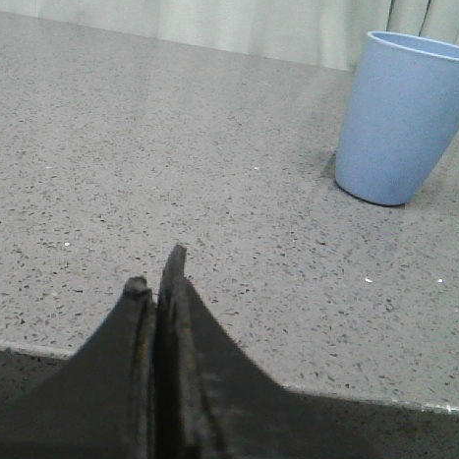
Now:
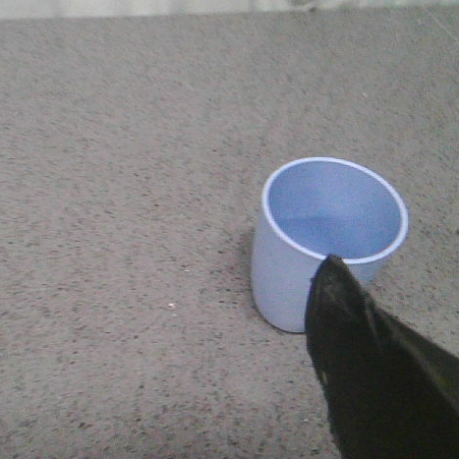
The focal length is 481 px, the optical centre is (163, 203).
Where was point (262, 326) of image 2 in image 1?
[344, 196]
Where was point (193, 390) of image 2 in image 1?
[279, 211]
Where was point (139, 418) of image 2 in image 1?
[227, 214]
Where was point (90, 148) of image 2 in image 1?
[182, 91]
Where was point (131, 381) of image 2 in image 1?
[219, 195]
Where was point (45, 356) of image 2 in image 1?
[139, 168]
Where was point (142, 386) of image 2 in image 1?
[229, 200]
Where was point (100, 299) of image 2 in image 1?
[190, 153]
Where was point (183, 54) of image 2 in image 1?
[261, 71]
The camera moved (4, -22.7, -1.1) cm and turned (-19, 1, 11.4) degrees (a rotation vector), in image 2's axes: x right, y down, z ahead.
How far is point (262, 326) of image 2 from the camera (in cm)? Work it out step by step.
Same point in image 1: (344, 196)
Lens distortion: small
Corrected for the turn = (344, 196) rotated by (19, -1, -11.4) degrees = (326, -8)
Shift in y = -8 - 326 = -334 px
Pixels from centre = -8 - 203 = -211 px
Depth = (focal length · move down - pixels from centre · move ahead) / shift = (481 · (-22.7) - (-211) · (-1.1)) / (-334) = (-10918.7 - 232.1) / (-334) = -11150.8 / (-334) = 33.4 cm
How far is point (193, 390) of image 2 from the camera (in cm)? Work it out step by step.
Same point in image 1: (279, 211)
Lens distortion: small
Corrected for the turn = (279, 211) rotated by (19, -1, -11.4) degrees = (259, 23)
Shift in y = 23 - 390 = -367 px
Pixels from centre = 23 - 203 = -180 px
Depth = (focal length · move down - pixels from centre · move ahead) / shift = (481 · (-22.7) - (-180) · (-1.1)) / (-367) = (-10918.7 - 198) / (-367) = -11116.7 / (-367) = 30.3 cm
